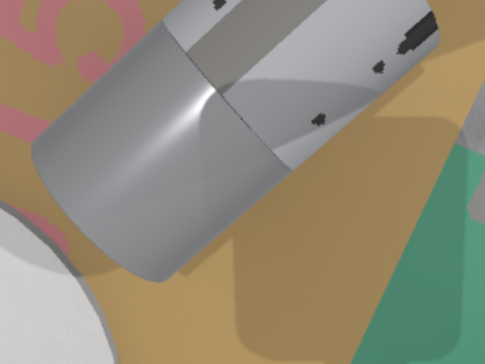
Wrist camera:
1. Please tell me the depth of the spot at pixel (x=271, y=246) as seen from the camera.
Roughly 137 mm.
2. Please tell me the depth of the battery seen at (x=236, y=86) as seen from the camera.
Roughly 99 mm.
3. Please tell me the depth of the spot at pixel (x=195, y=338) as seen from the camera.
Roughly 140 mm.
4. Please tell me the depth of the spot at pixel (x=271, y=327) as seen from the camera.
Roughly 140 mm.
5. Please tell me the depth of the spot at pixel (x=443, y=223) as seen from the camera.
Roughly 136 mm.
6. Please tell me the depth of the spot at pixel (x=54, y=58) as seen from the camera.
Roughly 130 mm.
